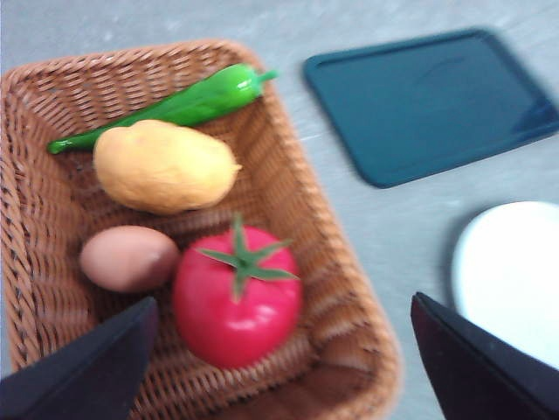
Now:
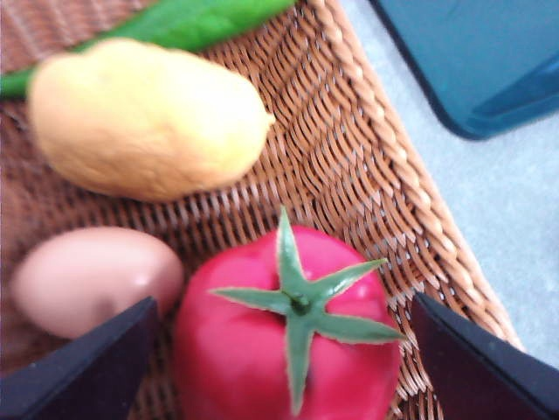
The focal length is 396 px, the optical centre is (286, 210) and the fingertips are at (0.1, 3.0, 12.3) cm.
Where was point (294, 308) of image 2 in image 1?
[241, 265]
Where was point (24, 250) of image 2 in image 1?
[81, 243]
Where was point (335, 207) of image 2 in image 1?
[280, 224]
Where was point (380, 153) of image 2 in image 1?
[302, 189]
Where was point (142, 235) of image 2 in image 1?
[157, 231]
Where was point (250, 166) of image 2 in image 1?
[224, 195]
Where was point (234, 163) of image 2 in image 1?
[213, 191]
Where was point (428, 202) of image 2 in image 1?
[328, 217]
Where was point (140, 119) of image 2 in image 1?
[159, 163]
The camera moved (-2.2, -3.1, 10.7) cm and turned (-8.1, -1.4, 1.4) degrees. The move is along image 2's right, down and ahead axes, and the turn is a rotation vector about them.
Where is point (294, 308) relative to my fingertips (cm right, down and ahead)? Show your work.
Match in image 1: (241, 265)
Lens distortion: small
Corrected for the turn = (241, 265) rotated by (8.1, 1.4, -1.4) degrees = (252, 210)
Parallax in y = 210 - 308 = -98 px
Pixels from centre = 210 - 210 = 0 px
Depth = (focal length * move down - pixels from centre * move ahead) / parallax = (396 * (-3.1) - 0 * 10.7) / (-98) = (-1227.6 - 0) / (-98) = -1227.6 / (-98) = 12.5 cm
Right of the camera = (x - centre x) * depth / focal length = (294 - 286) * 12.5 / 396 = 0.3 cm
Down from the camera = (y - centre y) * depth / focal length = (308 - 210) * 12.5 / 396 = 3.1 cm
Offset = (right, down, depth) - fingertips = (0.3, 3.1, 12.5) - (0.1, 3.0, 12.3) = (0.2, 0.1, 0.2) cm
Between the fingers? yes
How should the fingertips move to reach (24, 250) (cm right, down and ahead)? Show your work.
Match in image 1: (81, 243)
Lens distortion: small
Corrected for the turn = (81, 243) rotated by (8.1, 1.4, -1.4) degrees = (94, 192)
Parallax in x = 94 - 24 = 70 px
Pixels from centre = 94 - 286 = -192 px
Depth = (focal length * move right - pixels from centre * move ahead) / parallax = (396 * (-2.2) - (-192) * 10.7) / 70 = (-871.2 - (-2054.4)) / 70 = 1183.2 / 70 = 16.9 cm
Right of the camera = (x - centre x) * depth / focal length = (24 - 286) * 16.9 / 396 = -11.2 cm
Down from the camera = (y - centre y) * depth / focal length = (250 - 210) * 16.9 / 396 = 1.7 cm
Offset = (right, down, depth) - fingertips = (-11.2, 1.7, 16.9) - (0.1, 3.0, 12.3) = (-11.3, -1.3, 4.6) cm
Between the fingers? no
